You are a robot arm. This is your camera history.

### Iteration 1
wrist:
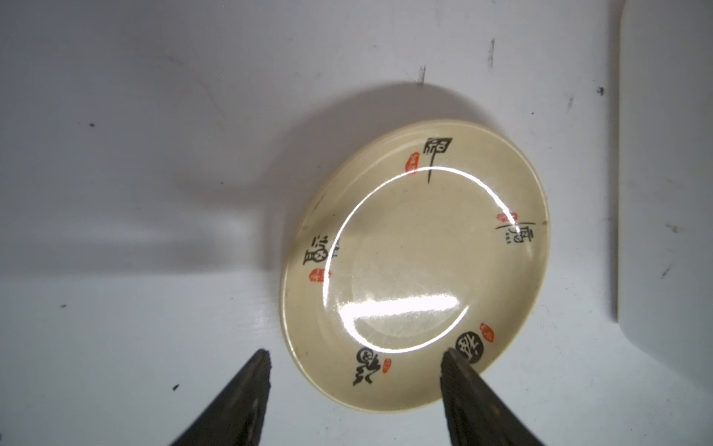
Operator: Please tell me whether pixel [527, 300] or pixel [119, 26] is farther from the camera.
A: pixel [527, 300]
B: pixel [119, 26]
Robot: A: pixel [527, 300]

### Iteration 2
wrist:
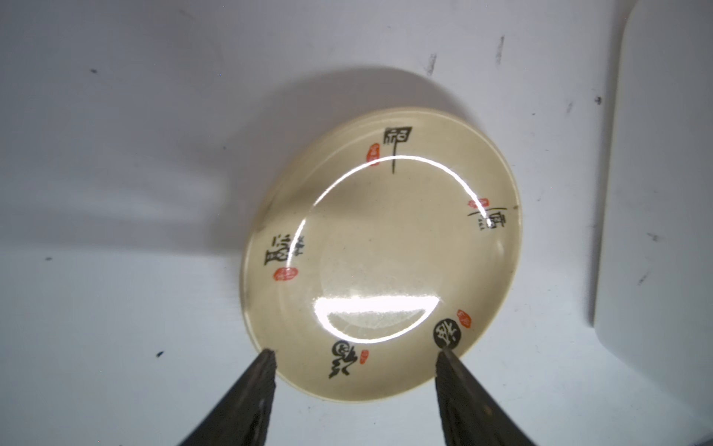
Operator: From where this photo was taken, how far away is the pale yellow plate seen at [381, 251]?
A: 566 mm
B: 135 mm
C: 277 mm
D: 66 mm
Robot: B: 135 mm
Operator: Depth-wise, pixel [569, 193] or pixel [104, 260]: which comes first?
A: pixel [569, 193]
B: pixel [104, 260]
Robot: B: pixel [104, 260]
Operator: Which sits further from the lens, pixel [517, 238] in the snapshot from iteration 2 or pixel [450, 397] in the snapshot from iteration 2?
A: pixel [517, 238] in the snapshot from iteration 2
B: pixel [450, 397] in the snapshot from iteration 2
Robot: A: pixel [517, 238] in the snapshot from iteration 2
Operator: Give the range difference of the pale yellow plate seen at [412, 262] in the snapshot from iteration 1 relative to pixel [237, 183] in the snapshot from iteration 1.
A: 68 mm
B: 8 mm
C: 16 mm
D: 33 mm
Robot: D: 33 mm

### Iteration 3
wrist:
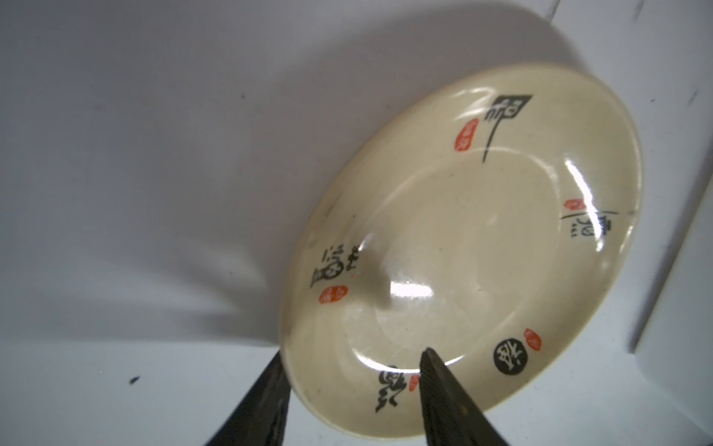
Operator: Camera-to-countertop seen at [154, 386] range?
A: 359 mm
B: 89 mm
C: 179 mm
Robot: B: 89 mm
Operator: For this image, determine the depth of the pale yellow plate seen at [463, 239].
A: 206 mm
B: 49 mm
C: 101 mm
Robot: C: 101 mm
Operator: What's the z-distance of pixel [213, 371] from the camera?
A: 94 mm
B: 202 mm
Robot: A: 94 mm

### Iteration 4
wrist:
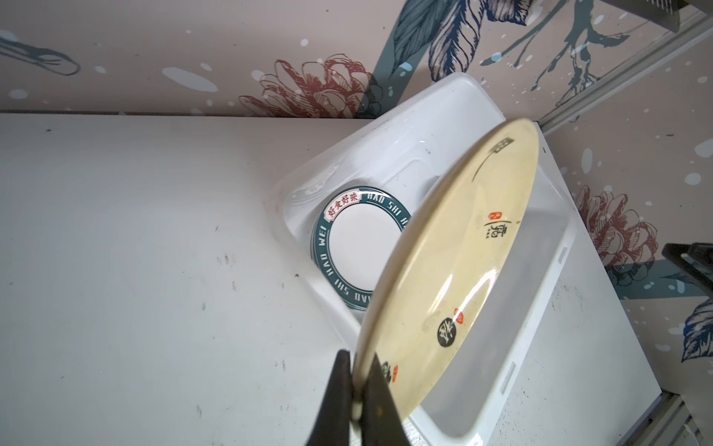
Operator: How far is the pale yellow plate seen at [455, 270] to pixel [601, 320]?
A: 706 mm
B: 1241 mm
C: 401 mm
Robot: A: 706 mm
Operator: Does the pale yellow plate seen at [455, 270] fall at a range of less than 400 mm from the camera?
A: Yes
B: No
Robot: A: Yes
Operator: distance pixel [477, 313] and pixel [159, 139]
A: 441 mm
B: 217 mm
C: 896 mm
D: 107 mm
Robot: A: 441 mm
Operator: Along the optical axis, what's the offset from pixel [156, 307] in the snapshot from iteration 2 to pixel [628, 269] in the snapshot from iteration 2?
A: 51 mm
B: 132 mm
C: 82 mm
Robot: A: 51 mm
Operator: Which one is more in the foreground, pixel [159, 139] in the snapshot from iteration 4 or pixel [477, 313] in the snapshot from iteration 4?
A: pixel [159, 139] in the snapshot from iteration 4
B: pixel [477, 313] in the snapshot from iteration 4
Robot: B: pixel [477, 313] in the snapshot from iteration 4
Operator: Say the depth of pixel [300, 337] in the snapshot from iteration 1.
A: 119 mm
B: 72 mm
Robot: A: 119 mm
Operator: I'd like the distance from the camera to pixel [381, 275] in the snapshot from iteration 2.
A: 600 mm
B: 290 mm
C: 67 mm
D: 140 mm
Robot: D: 140 mm
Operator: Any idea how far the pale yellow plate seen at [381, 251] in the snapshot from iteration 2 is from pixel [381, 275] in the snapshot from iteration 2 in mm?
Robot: 14 mm
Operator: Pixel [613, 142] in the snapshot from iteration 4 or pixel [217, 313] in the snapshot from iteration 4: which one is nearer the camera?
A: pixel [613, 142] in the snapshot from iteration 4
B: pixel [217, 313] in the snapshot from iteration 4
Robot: B: pixel [217, 313] in the snapshot from iteration 4
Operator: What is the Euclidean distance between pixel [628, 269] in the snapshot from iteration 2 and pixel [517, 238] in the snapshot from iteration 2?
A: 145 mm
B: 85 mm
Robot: B: 85 mm
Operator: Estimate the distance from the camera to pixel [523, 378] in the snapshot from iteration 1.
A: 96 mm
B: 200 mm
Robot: B: 200 mm
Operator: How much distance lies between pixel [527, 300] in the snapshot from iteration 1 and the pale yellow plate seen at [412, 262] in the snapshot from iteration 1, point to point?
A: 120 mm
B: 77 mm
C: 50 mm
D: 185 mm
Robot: B: 77 mm
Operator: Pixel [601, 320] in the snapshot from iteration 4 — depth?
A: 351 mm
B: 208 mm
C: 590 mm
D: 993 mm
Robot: C: 590 mm
